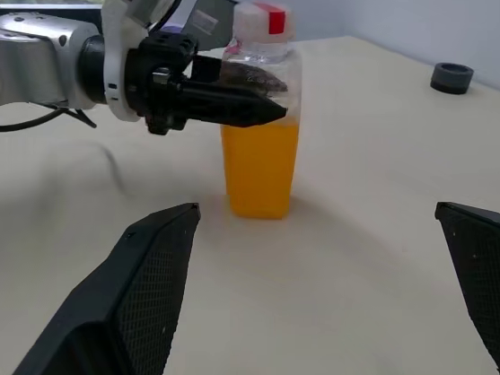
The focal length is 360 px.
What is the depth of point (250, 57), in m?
0.247
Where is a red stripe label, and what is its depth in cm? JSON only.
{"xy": [278, 14], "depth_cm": 23.8}
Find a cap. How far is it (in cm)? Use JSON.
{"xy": [260, 22], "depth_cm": 23.8}
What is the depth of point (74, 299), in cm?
5.9
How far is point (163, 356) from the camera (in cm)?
7.5
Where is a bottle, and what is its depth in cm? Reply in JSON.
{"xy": [262, 61], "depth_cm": 24.6}
